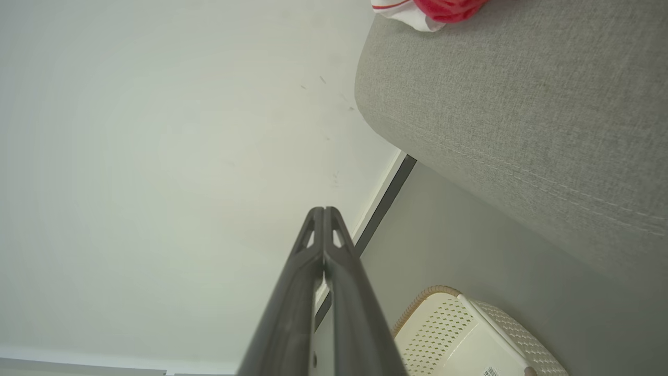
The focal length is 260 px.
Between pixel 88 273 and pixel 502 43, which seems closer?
pixel 502 43

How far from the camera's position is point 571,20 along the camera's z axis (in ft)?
0.424

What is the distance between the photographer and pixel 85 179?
1.843 feet

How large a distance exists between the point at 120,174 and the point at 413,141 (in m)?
0.661

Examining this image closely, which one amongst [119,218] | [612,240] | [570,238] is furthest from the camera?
[119,218]

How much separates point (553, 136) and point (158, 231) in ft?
2.660

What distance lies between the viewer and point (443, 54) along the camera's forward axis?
22.5 centimetres

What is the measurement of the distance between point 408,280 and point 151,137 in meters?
0.714

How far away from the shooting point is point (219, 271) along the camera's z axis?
77.5 centimetres

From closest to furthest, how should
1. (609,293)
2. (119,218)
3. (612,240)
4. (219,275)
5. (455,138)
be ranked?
1. (612,240)
2. (455,138)
3. (609,293)
4. (119,218)
5. (219,275)

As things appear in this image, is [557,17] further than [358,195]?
No

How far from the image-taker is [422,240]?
65.8cm

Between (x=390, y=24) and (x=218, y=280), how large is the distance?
31.38 inches

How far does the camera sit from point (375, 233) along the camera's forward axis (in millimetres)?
839

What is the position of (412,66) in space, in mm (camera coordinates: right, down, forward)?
(85, -155, 268)

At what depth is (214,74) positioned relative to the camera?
1.701 ft

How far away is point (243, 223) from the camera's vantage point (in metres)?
0.709

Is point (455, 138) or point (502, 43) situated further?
point (455, 138)

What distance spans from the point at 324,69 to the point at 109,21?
0.417 m

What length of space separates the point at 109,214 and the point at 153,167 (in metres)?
0.181

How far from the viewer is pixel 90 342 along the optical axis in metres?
0.811

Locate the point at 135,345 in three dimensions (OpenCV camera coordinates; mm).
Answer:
(-711, 490, 861)

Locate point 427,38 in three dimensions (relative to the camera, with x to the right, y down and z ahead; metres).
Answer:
(0.095, -0.173, 0.248)
